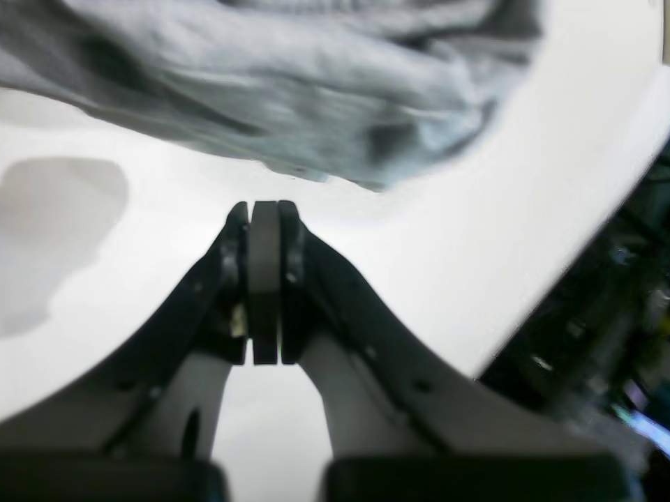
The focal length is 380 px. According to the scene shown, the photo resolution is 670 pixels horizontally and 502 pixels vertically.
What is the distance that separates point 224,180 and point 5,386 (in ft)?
0.44

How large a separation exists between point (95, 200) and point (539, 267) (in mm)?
608

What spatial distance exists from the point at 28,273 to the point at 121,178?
0.174ft

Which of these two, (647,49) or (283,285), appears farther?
(647,49)

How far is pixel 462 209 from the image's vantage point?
35.9 centimetres

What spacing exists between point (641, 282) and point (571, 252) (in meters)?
0.10

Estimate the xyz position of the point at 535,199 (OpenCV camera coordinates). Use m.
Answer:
(0.230, -0.060, 0.469)

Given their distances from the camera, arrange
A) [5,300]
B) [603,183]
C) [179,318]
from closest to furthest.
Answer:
[179,318], [5,300], [603,183]

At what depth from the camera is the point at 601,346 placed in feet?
2.14

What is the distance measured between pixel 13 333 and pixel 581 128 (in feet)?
1.79

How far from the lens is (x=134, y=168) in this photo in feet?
0.50

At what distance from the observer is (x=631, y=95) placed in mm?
527

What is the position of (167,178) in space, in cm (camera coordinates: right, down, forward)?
(-7.5, -3.3, 16.4)

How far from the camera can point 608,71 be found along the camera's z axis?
442mm

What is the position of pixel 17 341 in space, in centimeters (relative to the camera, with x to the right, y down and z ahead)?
(-13.6, 3.9, 15.0)

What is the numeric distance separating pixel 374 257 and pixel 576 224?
47.3 cm

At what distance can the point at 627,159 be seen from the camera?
65.2 cm

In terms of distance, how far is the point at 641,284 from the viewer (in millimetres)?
653

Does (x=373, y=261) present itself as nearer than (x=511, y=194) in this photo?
Yes

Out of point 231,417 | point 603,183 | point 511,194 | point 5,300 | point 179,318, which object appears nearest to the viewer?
point 179,318

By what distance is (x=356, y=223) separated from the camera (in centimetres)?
26.3

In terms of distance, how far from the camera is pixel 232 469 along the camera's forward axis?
0.29 m
